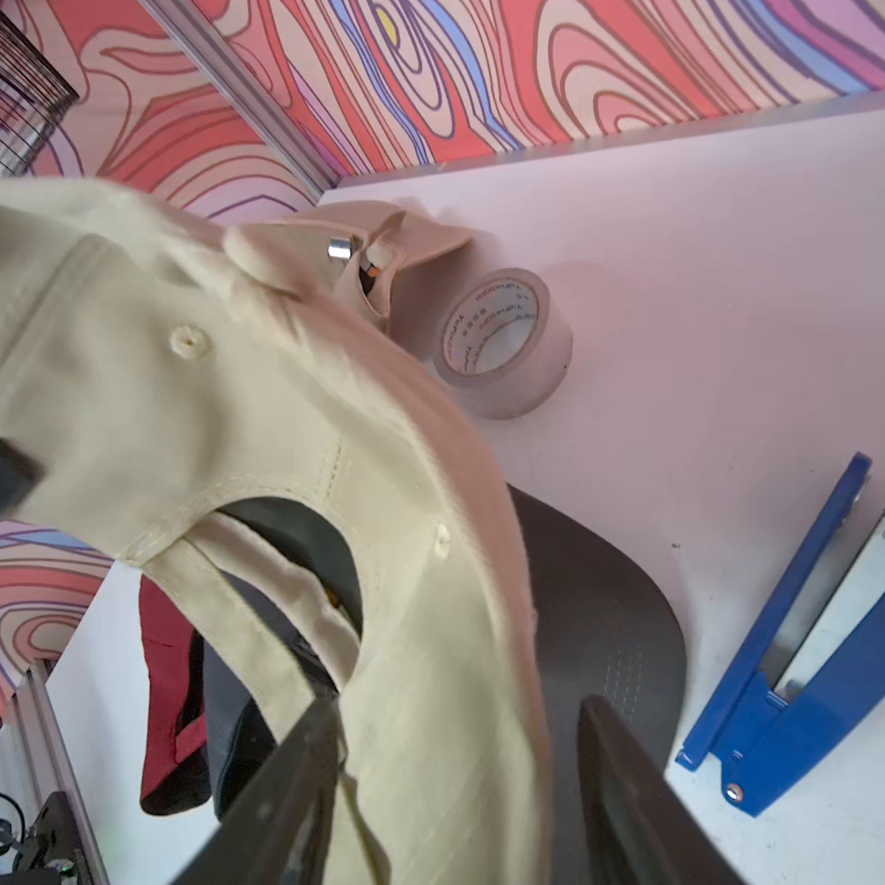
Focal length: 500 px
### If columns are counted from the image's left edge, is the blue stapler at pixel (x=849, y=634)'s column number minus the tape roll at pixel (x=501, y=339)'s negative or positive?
Positive

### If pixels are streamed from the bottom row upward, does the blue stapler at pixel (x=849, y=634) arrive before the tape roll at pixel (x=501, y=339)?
Yes

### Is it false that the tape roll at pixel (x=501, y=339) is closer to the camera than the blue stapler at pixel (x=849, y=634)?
Yes

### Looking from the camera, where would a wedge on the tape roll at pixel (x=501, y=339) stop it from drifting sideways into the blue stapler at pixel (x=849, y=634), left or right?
Right

